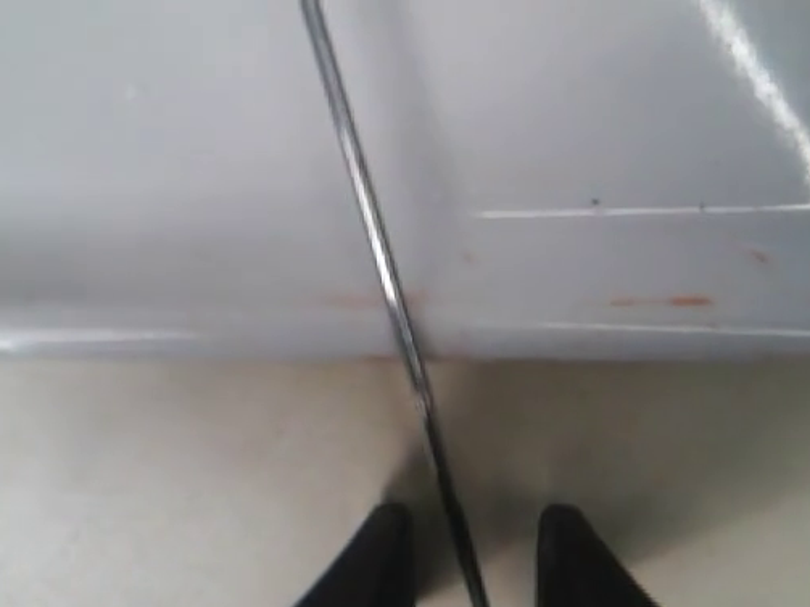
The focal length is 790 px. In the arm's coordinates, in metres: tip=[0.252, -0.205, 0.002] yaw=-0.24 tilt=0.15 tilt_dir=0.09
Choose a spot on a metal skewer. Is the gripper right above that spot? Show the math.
Metal skewer: pixel (347, 129)
Spot straight below the gripper: (476, 544)
Offset right in the picture ~ -0.018 m
Offset up in the picture ~ 0.062 m
Picture right, in the arm's axes = (cos(yaw), sin(yaw)) = (cos(-0.24), sin(-0.24)) = (0.971, -0.238)
Picture up, in the arm's axes = (-sin(yaw), cos(yaw)) = (0.238, 0.971)
Move = offset right * picture right + offset up * picture up = -0.018 * (0.971, -0.238) + 0.062 * (0.238, 0.971) = (-0.003, 0.064) m
Target = tip + move = (0.252, -0.205) + (-0.003, 0.064) = (0.249, -0.141) m
Length of the move = sqrt((-0.003)**2 + 0.064**2) = 0.064 m
Lined up (within 0.02 m)? 0.064 >= 0.02, so no
